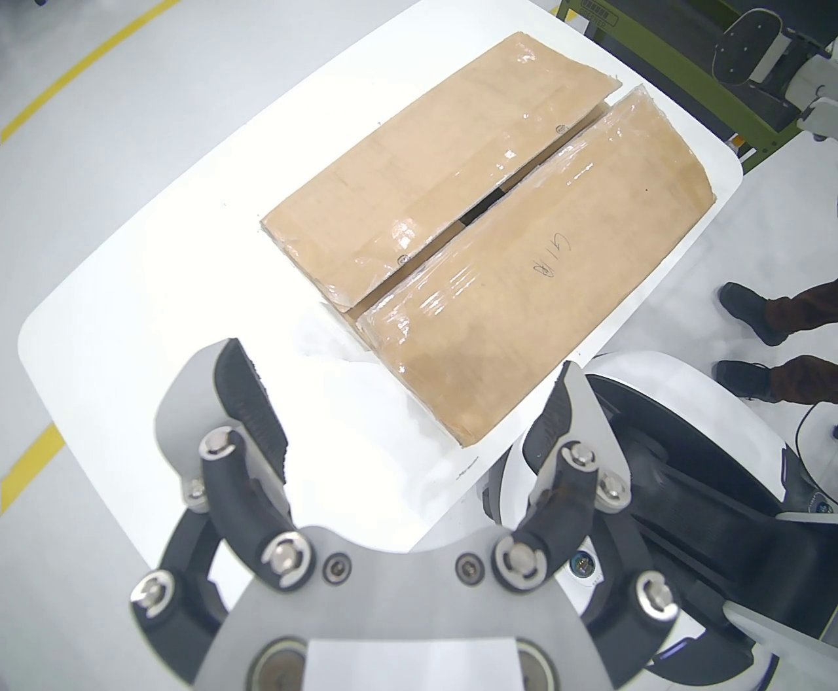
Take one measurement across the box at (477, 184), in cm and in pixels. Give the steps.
True span ≈ 23.7 cm
Edge pixels: (408, 107), (599, 322)
Apparent span = √((599 - 408)² + (322 - 107)²) = 288 px
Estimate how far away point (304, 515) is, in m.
0.36
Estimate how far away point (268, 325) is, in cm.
40.2
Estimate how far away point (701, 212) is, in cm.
24.6
